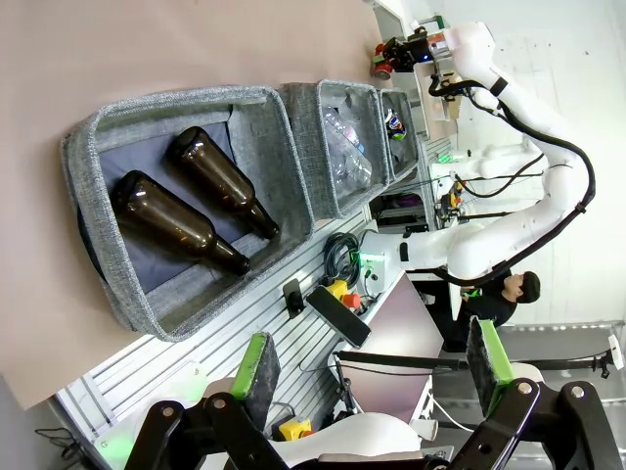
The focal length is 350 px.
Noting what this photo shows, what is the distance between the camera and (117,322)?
0.333 meters

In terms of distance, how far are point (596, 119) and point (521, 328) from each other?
2.424 metres

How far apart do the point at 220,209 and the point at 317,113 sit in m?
0.196

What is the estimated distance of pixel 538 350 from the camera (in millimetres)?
3076

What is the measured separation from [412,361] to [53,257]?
65.7 cm

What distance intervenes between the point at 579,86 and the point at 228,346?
145.72 inches

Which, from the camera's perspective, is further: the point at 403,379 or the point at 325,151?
the point at 403,379

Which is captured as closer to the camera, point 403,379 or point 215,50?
point 215,50

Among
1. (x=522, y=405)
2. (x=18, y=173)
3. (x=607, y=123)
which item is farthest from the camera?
(x=607, y=123)

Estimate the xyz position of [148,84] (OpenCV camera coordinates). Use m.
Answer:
(-0.199, -0.188, 0.370)

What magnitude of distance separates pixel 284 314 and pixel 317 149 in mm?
423

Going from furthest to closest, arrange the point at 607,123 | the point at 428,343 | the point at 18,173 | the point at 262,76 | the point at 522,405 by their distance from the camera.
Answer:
the point at 607,123 > the point at 428,343 > the point at 262,76 > the point at 18,173 > the point at 522,405

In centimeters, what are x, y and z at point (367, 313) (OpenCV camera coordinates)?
(16.4, 22.2, 105.3)

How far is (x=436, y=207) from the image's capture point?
2.130 metres

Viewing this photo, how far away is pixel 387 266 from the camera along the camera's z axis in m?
1.064

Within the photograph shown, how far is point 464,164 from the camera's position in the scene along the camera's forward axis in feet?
7.331

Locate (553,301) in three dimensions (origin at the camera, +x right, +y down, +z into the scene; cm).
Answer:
(266.2, 67.3, 327.5)

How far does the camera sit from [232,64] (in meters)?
0.492

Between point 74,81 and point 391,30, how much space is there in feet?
5.713

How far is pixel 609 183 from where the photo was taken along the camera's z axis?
260.2 centimetres

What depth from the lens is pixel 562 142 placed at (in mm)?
682

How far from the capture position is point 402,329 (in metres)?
1.180
